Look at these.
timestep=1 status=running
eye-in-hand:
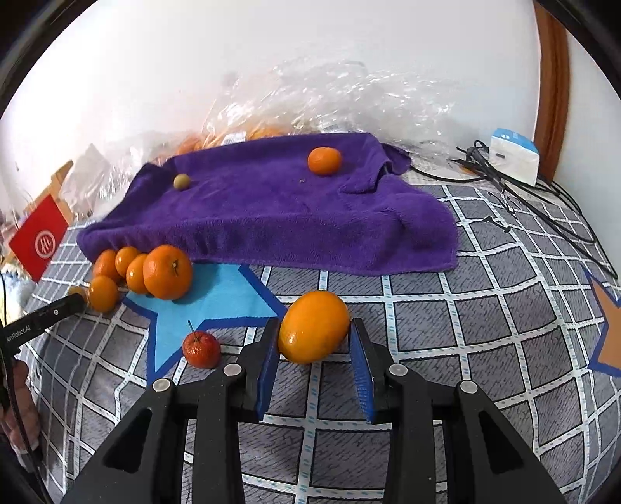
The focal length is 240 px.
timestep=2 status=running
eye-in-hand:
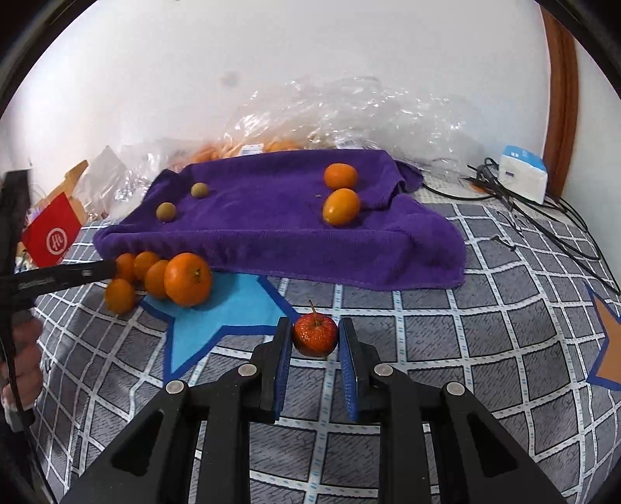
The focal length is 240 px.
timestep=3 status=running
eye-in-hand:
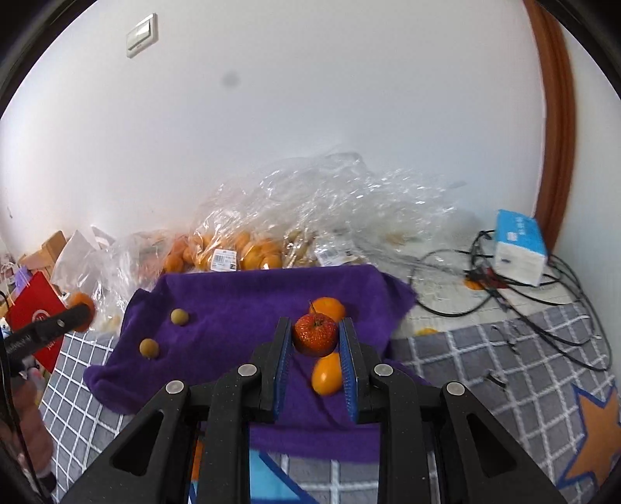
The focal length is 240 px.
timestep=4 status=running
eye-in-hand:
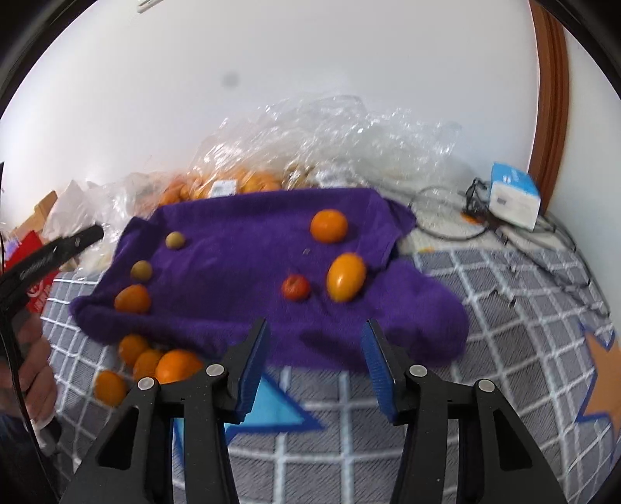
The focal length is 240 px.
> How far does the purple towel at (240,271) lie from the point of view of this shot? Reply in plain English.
The camera is 0.240 m from the purple towel at (240,271).
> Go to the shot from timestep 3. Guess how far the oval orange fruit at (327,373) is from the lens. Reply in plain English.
Close to 0.192 m.
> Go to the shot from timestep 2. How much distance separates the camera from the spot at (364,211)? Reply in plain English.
The camera is 0.234 m from the spot at (364,211).
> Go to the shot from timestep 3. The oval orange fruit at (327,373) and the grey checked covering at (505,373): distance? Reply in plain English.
The distance is about 0.183 m.
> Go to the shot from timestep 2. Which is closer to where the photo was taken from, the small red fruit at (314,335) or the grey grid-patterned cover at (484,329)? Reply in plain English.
The small red fruit, I think.
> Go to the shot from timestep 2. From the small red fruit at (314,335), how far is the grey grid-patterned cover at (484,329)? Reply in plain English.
I get 0.120 m.
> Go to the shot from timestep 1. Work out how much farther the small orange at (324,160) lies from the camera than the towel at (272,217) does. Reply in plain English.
Roughly 0.092 m farther from the camera.
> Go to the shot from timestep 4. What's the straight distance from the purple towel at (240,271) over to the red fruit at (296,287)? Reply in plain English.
0.076 m
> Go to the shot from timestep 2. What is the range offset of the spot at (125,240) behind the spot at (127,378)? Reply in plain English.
The spot at (125,240) sits 0.080 m further back.
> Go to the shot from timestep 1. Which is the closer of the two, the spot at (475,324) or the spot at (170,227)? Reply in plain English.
The spot at (475,324) is nearer.
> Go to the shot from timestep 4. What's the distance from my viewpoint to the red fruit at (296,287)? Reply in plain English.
I'd estimate 0.196 m.
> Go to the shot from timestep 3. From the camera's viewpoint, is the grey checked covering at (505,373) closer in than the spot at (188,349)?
Yes.
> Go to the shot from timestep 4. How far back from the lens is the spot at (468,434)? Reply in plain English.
Approximately 0.050 m.
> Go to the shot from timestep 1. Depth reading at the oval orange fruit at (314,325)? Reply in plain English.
It's about 0.101 m away.
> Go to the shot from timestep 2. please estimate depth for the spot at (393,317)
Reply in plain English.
The camera is 0.151 m from the spot at (393,317).
